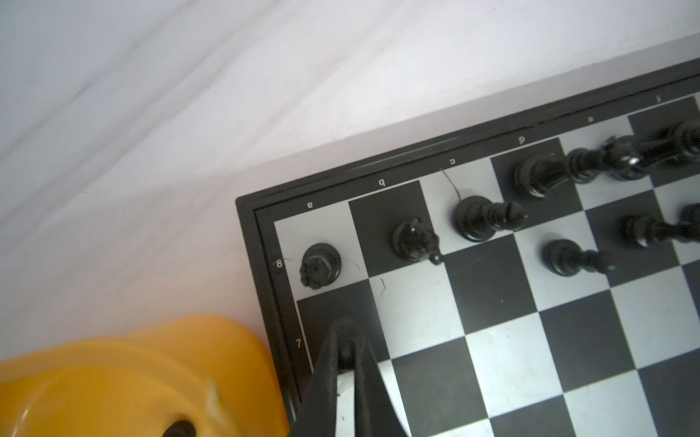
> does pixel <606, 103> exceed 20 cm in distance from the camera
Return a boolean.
False
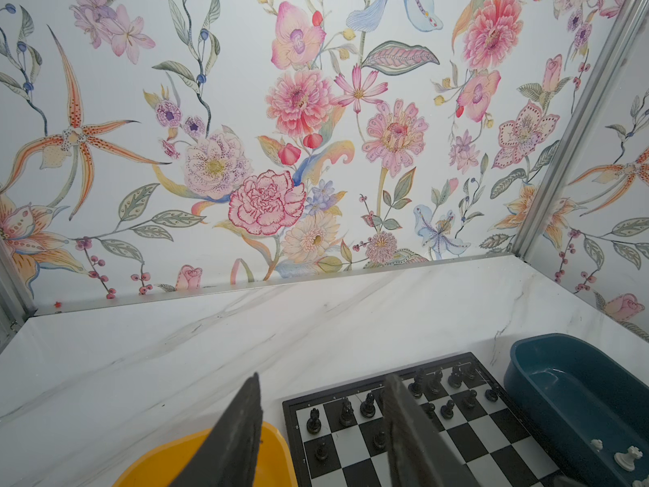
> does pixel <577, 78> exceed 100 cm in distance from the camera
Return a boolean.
False
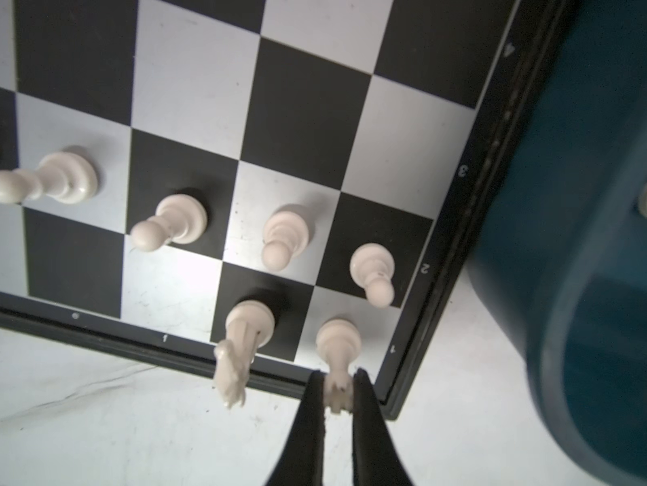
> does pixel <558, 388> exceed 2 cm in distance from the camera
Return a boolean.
True
